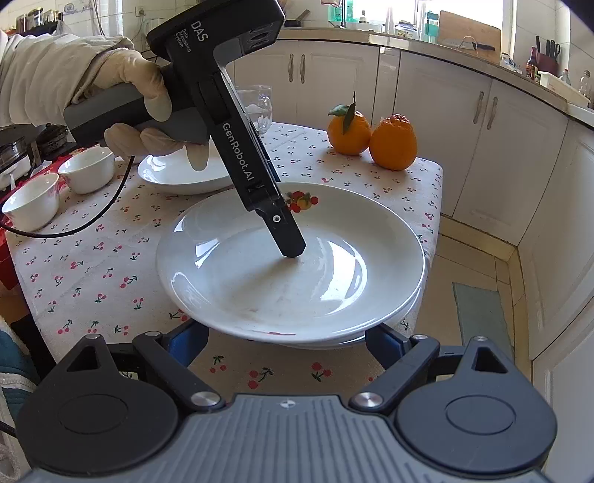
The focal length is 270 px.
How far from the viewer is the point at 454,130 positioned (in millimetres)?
888

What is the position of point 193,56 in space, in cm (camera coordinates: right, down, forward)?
(-5.5, -11.7, 12.6)

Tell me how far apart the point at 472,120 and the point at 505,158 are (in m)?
0.212

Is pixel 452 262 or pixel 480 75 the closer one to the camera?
pixel 480 75

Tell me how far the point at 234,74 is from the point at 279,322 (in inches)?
58.98

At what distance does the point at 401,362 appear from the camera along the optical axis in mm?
73

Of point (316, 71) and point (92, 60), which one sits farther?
point (316, 71)

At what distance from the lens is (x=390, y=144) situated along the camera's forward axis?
388 millimetres

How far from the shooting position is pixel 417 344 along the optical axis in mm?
85

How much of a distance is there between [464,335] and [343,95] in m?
1.077

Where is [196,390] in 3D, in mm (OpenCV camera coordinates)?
(-23, 33, 60)

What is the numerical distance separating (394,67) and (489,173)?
58.9cm

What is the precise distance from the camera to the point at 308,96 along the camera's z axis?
44.61 inches

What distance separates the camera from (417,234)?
0.296 meters

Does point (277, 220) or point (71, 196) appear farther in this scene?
point (71, 196)

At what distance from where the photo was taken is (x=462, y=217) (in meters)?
1.090

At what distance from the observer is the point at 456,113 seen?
84.3 cm
